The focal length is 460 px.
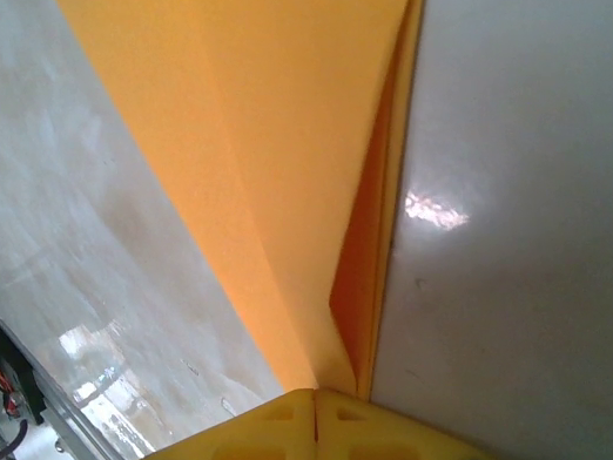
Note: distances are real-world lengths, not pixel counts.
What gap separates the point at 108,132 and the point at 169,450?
0.249 ft

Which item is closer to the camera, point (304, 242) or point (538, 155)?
point (538, 155)

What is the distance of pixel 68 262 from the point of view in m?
0.171

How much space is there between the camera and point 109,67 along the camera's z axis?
0.098 meters

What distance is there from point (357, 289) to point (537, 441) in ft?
0.107

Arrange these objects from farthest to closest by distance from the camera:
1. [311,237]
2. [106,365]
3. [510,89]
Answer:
[106,365] > [311,237] > [510,89]

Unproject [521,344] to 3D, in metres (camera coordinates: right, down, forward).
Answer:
(0.027, 0.015, 0.058)

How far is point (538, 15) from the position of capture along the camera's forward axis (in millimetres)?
44

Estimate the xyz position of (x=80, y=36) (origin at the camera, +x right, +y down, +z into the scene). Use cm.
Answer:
(-4.9, -4.2, 10.1)

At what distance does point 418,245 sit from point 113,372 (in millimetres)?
165

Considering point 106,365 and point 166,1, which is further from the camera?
point 106,365

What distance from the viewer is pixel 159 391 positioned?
0.518 ft

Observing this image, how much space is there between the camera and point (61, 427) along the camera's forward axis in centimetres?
33.2

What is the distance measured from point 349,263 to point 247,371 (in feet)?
0.171

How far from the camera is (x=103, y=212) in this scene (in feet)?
0.430

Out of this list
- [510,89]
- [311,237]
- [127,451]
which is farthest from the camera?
[127,451]

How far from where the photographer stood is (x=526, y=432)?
0.204 feet

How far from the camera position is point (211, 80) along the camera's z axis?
77 millimetres

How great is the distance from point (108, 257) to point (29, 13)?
0.224 ft

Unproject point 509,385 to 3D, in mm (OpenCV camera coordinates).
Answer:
(27, 21, 61)

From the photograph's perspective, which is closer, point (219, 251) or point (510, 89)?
point (510, 89)

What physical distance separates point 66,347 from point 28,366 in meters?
0.142

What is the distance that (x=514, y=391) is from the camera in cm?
6.1
